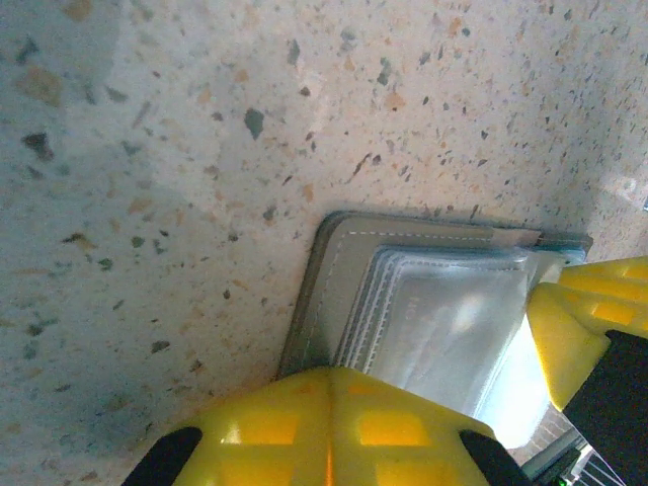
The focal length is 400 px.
From the viewpoint of this photo, the spot at (645, 334) is 111 millimetres away.
In camera coordinates, the spot at (122, 216) has a depth of 54 millimetres.
The segment joining the spot at (645, 334) and the spot at (122, 216) has a length of 135 millimetres.
The depth of the spot at (293, 83) is 62 millimetres.
